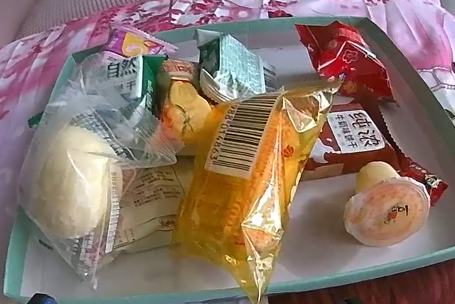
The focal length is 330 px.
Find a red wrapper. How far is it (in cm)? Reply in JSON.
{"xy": [343, 62], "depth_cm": 20.5}
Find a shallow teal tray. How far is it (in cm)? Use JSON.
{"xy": [451, 251], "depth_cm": 13.3}
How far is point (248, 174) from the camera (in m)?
0.14
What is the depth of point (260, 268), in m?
0.14
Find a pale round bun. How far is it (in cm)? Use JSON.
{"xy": [73, 186], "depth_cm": 14.7}
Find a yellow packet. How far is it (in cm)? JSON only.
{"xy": [247, 186], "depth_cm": 13.5}
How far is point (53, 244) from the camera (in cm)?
16.2
